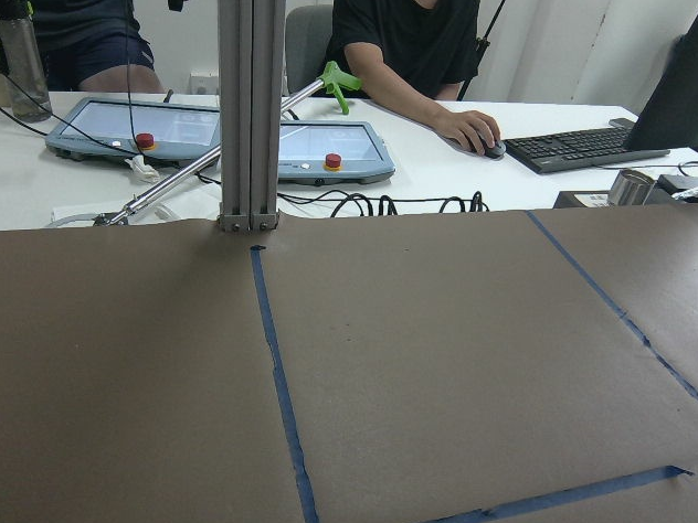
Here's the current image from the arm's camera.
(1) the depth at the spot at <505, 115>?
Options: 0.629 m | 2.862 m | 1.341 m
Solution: 1.341 m
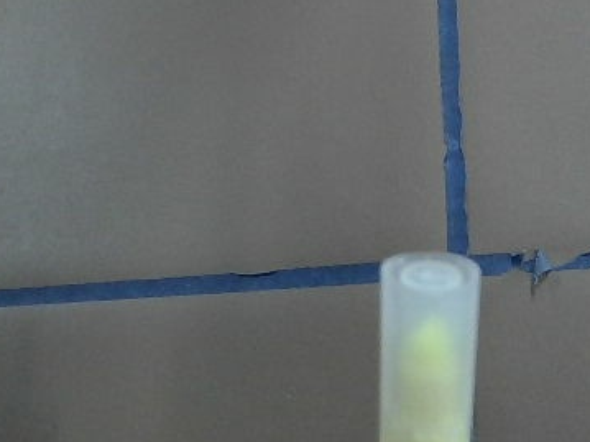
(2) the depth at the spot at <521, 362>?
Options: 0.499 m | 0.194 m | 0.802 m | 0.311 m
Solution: 0.311 m
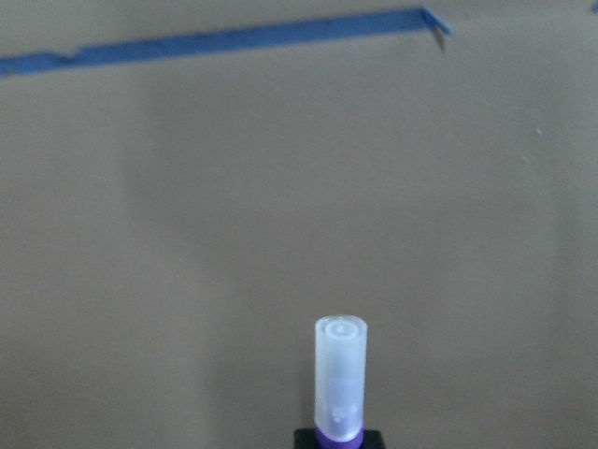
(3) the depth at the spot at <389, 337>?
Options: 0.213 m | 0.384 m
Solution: 0.213 m
